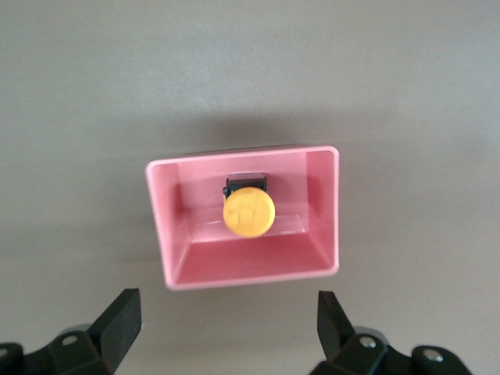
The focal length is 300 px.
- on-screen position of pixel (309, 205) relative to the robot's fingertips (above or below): above
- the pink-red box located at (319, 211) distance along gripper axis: 121 millimeters
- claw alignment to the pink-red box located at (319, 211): right by 75 millimeters, up by 25 millimeters
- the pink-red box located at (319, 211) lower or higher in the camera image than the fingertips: higher
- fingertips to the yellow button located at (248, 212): 75 millimeters
